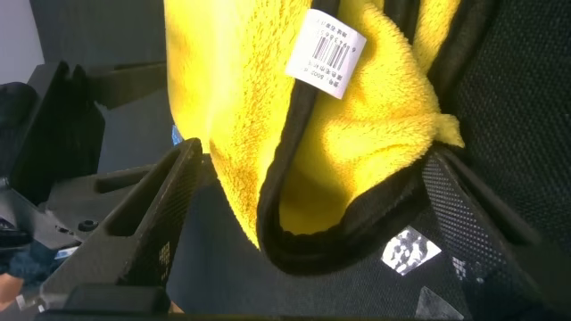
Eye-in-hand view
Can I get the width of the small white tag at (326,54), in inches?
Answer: Roughly 0.8 inches.
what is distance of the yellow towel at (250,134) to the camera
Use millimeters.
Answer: Roughly 110 millimeters.
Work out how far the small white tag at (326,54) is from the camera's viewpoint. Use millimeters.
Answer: Roughly 96 millimeters.
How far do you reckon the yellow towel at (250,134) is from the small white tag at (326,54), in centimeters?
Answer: Roughly 3.9 centimeters.
